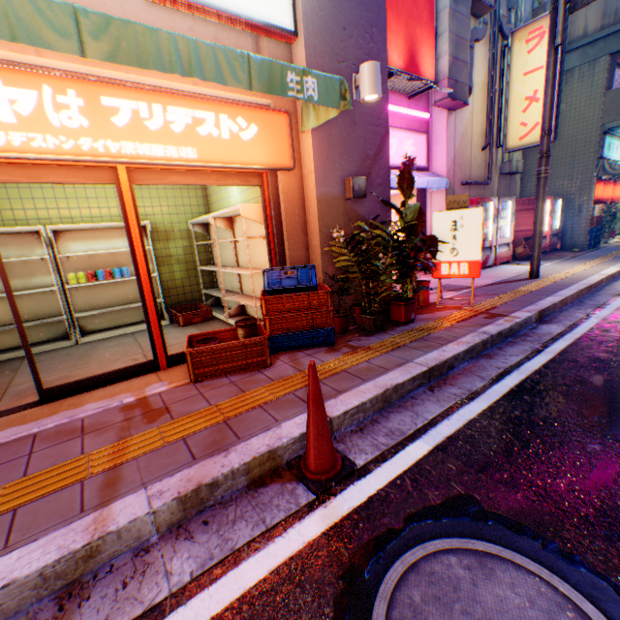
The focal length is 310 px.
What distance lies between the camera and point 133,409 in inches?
119

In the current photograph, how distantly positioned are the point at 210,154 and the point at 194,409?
2.94 metres

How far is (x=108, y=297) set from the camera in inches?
233

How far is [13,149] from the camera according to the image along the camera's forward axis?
2.78m

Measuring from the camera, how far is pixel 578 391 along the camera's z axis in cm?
302

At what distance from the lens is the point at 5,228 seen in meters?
4.68

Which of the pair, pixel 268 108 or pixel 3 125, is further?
pixel 268 108

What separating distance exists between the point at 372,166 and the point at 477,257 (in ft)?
7.86

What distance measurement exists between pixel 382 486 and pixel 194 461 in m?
1.33

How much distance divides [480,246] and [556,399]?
3150 millimetres

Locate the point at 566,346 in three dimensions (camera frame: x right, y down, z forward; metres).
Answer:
(3.36, 0.48, 4.07)

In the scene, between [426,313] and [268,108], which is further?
[426,313]

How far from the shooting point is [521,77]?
946 centimetres

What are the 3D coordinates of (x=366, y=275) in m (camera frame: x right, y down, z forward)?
(0.82, -0.49, 4.46)

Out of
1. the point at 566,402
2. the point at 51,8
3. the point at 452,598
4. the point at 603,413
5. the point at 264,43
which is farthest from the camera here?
the point at 264,43

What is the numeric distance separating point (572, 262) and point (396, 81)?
289 inches

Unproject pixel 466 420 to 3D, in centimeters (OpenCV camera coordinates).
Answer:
(138, 98, 274)

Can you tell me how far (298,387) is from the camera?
3.15 meters

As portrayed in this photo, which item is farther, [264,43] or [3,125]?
[264,43]

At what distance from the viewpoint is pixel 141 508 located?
73.3 inches

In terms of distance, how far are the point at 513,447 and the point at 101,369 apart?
470 cm

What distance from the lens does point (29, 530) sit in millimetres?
1780

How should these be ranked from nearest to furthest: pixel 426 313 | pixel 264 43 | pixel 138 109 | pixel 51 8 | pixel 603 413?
pixel 51 8
pixel 603 413
pixel 138 109
pixel 264 43
pixel 426 313
